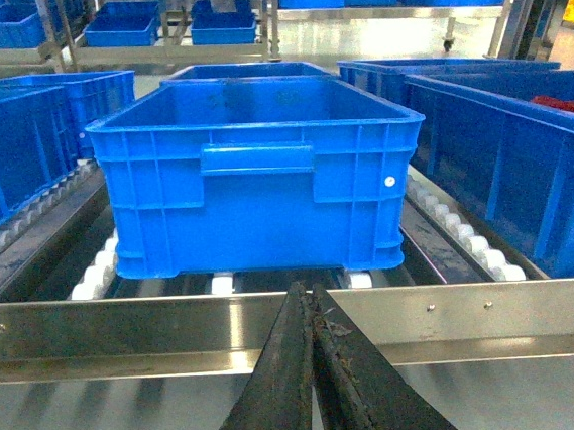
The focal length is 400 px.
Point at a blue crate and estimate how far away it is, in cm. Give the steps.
Pixel: (255, 178)
Edges: (105, 175), (407, 162)
Apparent size = √((407 − 105)² + (175 − 162)²) = 302 px
Actual size ≈ 29.2 cm
Depth = focal length × actual size ÷ apparent size = 400 × 29.2 ÷ 302 = 38.7 cm
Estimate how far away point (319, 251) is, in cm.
42.8
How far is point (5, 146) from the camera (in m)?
0.60
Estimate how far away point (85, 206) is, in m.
0.63
